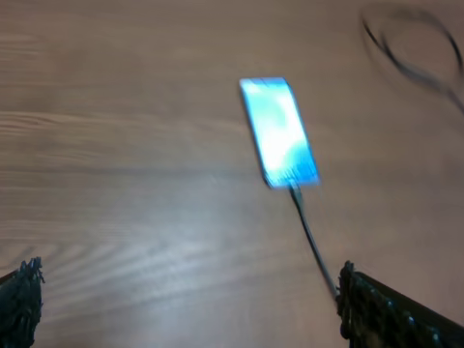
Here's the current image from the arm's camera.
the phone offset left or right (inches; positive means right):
4.6
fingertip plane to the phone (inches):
13.3
